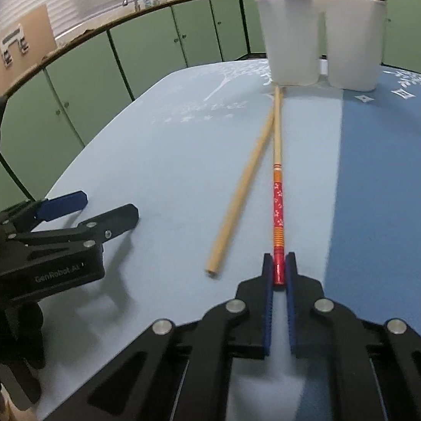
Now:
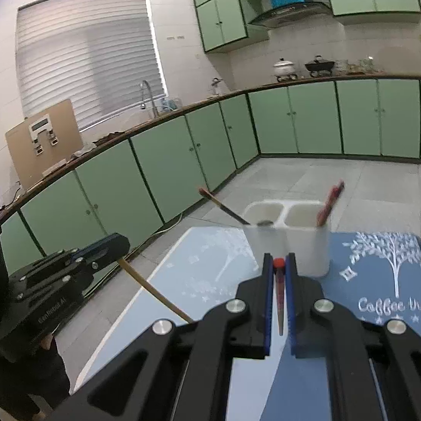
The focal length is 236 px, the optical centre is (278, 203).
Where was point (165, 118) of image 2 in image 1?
[149, 9]
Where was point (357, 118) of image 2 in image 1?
hidden
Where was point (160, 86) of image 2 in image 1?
out of view
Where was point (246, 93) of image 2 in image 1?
out of view
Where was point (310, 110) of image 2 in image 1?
hidden
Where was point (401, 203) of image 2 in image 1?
hidden
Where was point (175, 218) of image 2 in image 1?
hidden
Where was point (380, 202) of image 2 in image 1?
hidden
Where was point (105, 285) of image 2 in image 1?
hidden
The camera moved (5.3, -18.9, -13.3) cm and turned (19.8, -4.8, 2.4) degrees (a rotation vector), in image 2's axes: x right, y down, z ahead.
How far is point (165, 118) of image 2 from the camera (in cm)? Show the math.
Same point in image 1: (149, 9)
Lens distortion: too large to triangulate
Estimated depth ≈ 146.7 cm
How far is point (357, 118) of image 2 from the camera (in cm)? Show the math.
Same point in image 1: hidden, so can't triangulate
Estimated depth ≈ 188.0 cm
